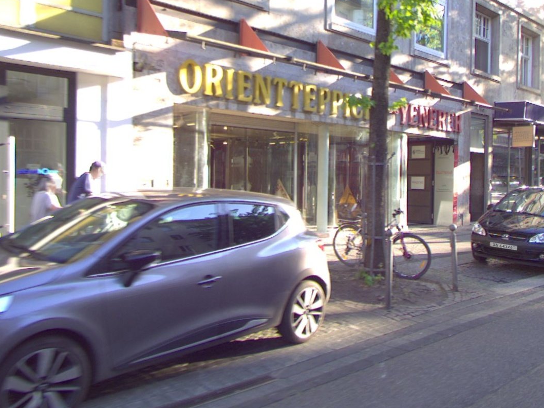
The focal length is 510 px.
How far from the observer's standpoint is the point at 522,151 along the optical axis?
2105cm

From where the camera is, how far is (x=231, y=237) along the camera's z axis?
4507mm

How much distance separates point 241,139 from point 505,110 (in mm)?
9237

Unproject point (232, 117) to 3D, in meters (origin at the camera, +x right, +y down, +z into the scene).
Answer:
(-0.88, -1.85, 11.26)

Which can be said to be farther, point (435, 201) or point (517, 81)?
point (517, 81)

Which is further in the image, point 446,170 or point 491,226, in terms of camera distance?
point 446,170

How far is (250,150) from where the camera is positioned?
18.2m

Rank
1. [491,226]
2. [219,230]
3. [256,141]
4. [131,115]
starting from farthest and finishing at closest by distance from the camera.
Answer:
[256,141]
[491,226]
[131,115]
[219,230]

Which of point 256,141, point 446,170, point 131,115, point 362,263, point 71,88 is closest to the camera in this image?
point 362,263

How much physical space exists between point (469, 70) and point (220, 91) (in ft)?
33.7

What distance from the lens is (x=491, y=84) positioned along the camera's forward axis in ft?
58.4

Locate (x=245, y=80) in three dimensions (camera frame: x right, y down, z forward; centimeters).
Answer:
(-57, -247, 1048)

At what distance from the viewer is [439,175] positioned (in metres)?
16.8

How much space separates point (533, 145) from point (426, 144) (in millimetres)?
6509

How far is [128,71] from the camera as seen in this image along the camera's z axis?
8.43 meters

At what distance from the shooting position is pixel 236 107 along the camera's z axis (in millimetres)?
10325

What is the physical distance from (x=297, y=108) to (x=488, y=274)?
5.28m

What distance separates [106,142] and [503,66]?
49.9 ft

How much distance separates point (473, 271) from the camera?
29.1ft

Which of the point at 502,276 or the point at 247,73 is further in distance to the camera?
the point at 247,73

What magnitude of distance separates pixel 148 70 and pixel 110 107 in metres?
0.99

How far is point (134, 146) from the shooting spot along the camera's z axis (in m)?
8.88

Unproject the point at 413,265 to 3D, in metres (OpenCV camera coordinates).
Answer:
(2.20, 0.92, 8.07)
